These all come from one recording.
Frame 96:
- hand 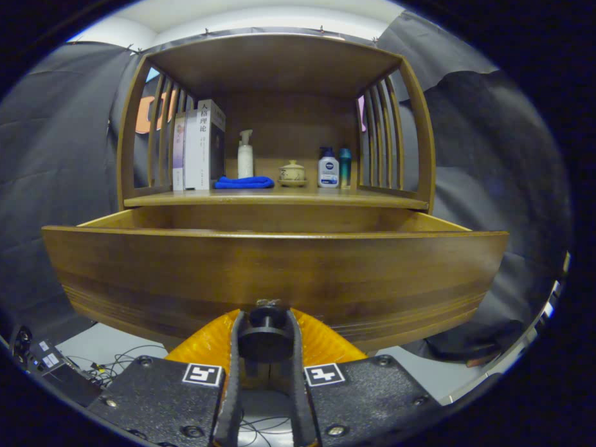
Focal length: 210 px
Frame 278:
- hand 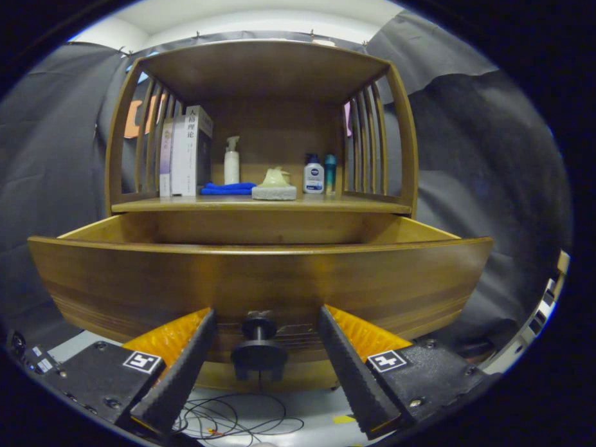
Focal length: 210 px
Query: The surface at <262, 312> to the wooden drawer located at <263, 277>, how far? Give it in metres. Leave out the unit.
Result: 0.036
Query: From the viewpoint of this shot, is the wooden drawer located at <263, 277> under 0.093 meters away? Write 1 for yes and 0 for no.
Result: 0
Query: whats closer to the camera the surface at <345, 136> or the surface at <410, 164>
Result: surface at <410, 164>
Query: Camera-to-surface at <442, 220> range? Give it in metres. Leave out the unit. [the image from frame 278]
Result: 0.748
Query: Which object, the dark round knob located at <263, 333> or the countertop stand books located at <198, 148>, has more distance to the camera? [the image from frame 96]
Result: countertop stand books
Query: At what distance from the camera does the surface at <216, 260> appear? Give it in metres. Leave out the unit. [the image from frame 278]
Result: 0.128
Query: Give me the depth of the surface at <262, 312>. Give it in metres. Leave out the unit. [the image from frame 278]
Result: 0.144
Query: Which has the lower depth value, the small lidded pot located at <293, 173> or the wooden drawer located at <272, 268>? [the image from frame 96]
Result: wooden drawer
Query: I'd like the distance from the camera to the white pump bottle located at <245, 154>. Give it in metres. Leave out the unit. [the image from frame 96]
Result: 0.551
